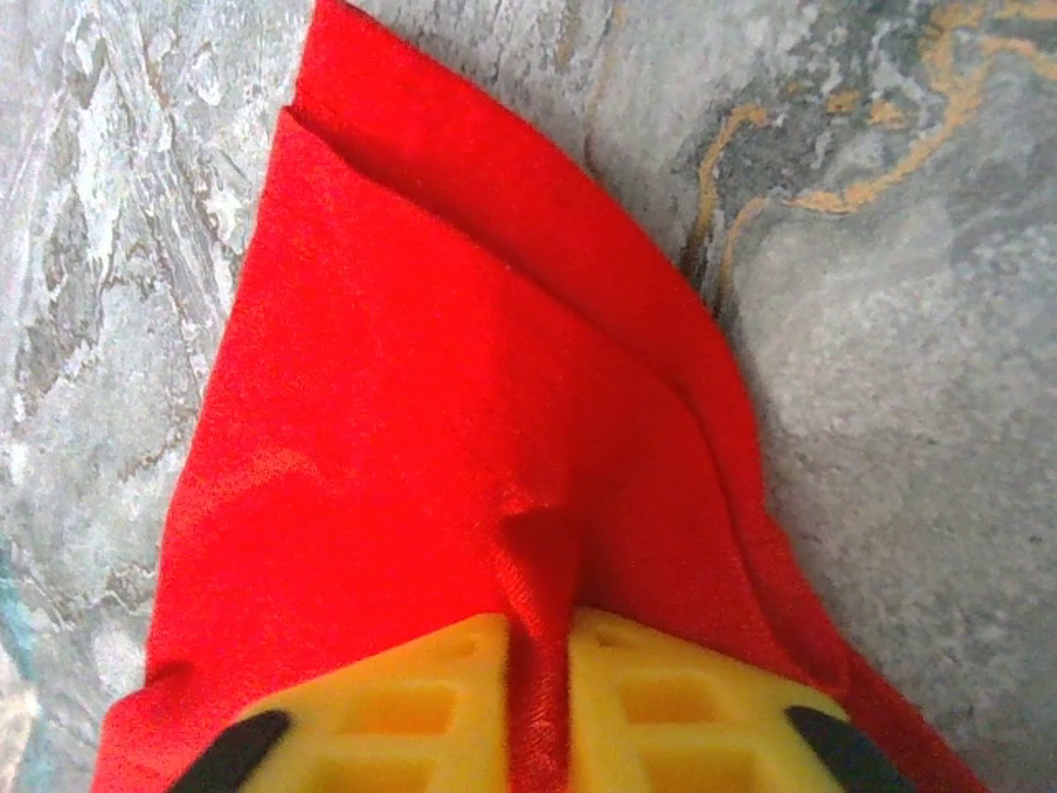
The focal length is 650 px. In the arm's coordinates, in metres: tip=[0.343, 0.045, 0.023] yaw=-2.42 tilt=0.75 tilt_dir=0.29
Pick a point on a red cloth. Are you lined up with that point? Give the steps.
Red cloth: at (474, 408)
Spot straight below the gripper: (538, 641)
Error right in the picture ≈ -0.013 m
Error up in the picture ≈ 0.032 m
Picture right, in the arm's axes = (cos(yaw), sin(yaw)) = (cos(-2.42), sin(-2.42)) = (-0.751, -0.661)
Picture up, in the arm's axes = (-sin(yaw), cos(yaw)) = (0.661, -0.751)
Move = error right × picture right + error up × picture up = -0.013 × (-0.751, -0.661) + 0.032 × (0.661, -0.751) = (0.031, -0.015) m
Goal = tip + move = (0.343, 0.045) + (0.031, -0.015) = (0.374, 0.030) m
Distance to move = √(0.031² + (-0.015)²) = 0.034 m
Lined up (within 0.02 m)? 0.034 ≥ 0.02, so no
